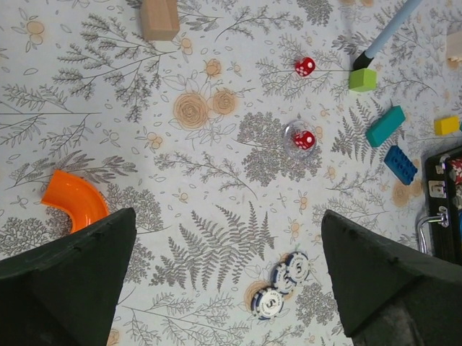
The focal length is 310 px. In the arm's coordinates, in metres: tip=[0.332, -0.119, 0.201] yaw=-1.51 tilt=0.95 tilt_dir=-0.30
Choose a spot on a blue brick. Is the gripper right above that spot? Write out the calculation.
Blue brick: at (398, 161)
Spot straight below the gripper: (145, 193)
Offset right in the image ≈ 0.378 m
Offset up in the image ≈ 0.040 m
Image right, in the arm's axes = (cos(yaw), sin(yaw)) = (cos(-1.51), sin(-1.51)) = (0.061, -0.998)
Image up, in the arm's axes = (-sin(yaw), cos(yaw)) = (0.998, 0.061)
Move = offset right × image right + offset up × image up = 0.378 × (0.061, -0.998) + 0.040 × (0.998, 0.061) = (0.063, -0.375) m
Goal = tip + move = (0.332, -0.119) + (0.063, -0.375) = (0.395, -0.494) m
Length of the move = √(0.063² + (-0.375)²) = 0.380 m
Lined up (within 0.02 m)? 0.380 ≥ 0.02, so no
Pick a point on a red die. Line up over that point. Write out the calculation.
Red die: at (304, 140)
Spot straight below the gripper: (145, 193)
Offset right in the image ≈ 0.186 m
Offset up in the image ≈ 0.062 m
Image right, in the arm's axes = (cos(yaw), sin(yaw)) = (cos(-1.51), sin(-1.51)) = (0.061, -0.998)
Image up, in the arm's axes = (-sin(yaw), cos(yaw)) = (0.998, 0.061)
Move = offset right × image right + offset up × image up = 0.186 × (0.061, -0.998) + 0.062 × (0.998, 0.061) = (0.073, -0.182) m
Goal = tip + move = (0.332, -0.119) + (0.073, -0.182) = (0.405, -0.301) m
Length of the move = √(0.073² + (-0.182)²) = 0.196 m
Lined up already (within 0.02 m)? 0.196 ≥ 0.02, so no
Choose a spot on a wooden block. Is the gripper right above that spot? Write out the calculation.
Wooden block: at (164, 32)
Spot straight below the gripper: (145, 193)
Offset right in the image ≈ 0.011 m
Offset up in the image ≈ 0.156 m
Image right, in the arm's axes = (cos(yaw), sin(yaw)) = (cos(-1.51), sin(-1.51)) = (0.061, -0.998)
Image up, in the arm's axes = (-sin(yaw), cos(yaw)) = (0.998, 0.061)
Move = offset right × image right + offset up × image up = 0.011 × (0.061, -0.998) + 0.156 × (0.998, 0.061) = (0.156, -0.001) m
Goal = tip + move = (0.332, -0.119) + (0.156, -0.001) = (0.488, -0.120) m
Length of the move = √(0.156² + (-0.001)²) = 0.156 m
Lined up (within 0.02 m)? 0.156 ≥ 0.02, so no
